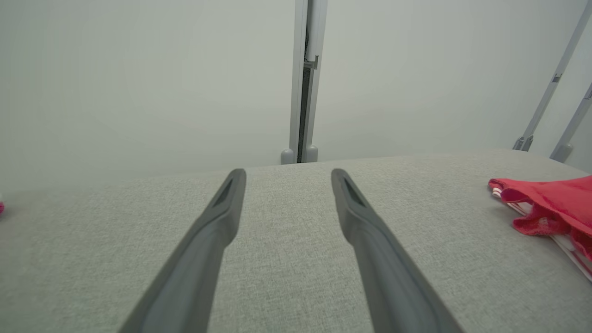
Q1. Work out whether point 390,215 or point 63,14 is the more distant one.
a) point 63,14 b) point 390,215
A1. a

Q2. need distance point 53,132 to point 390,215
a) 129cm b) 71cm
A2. b

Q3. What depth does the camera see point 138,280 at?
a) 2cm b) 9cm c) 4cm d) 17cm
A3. d

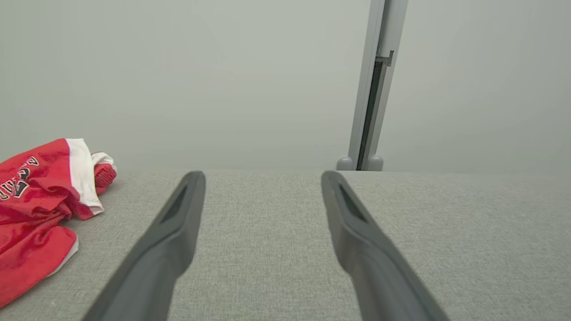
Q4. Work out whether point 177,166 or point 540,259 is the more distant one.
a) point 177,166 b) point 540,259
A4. a

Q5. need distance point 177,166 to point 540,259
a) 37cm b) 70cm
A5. b

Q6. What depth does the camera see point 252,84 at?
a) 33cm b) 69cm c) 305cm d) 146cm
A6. b

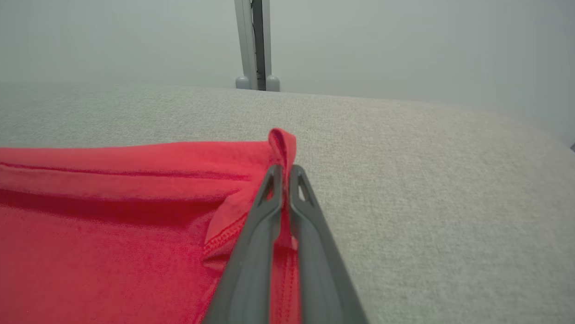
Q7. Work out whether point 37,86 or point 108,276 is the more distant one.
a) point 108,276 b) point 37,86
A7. b

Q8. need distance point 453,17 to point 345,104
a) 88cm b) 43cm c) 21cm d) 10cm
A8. b

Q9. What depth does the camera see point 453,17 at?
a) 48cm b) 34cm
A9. a

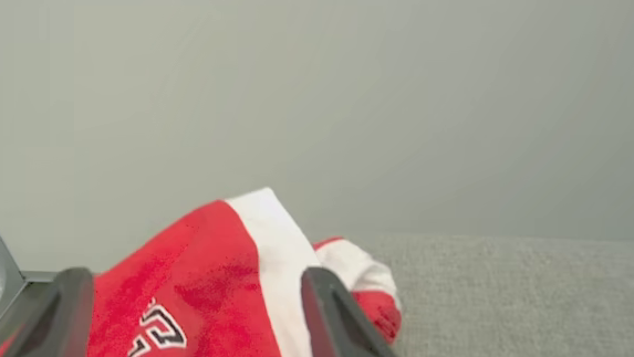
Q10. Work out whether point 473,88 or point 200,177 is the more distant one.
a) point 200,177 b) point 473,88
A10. a

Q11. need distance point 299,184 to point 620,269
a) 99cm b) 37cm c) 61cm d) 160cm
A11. b

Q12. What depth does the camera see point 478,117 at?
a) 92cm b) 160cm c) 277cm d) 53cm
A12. d

